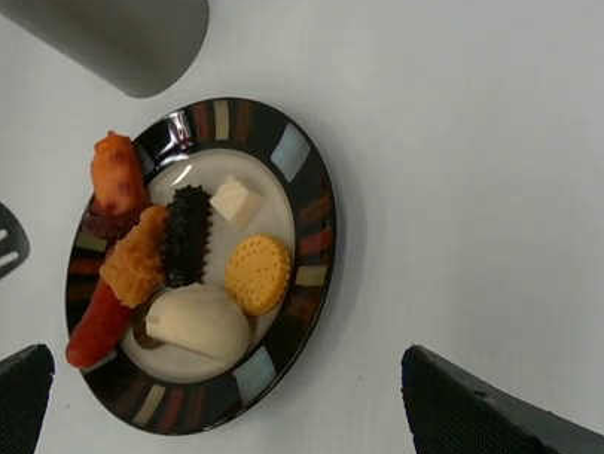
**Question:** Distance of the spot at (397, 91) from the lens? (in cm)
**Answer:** Estimated at 35.8 centimeters.

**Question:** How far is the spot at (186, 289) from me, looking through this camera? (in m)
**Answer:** Roughly 0.324 meters from the viewpoint.

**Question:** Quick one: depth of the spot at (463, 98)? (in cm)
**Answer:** Roughly 33.6 centimeters.

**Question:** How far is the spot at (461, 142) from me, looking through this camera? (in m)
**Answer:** Around 0.329 meters.

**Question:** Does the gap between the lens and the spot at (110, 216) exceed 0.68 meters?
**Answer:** No.

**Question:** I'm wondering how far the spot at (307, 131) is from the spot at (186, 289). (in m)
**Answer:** I'd say 0.131 meters.

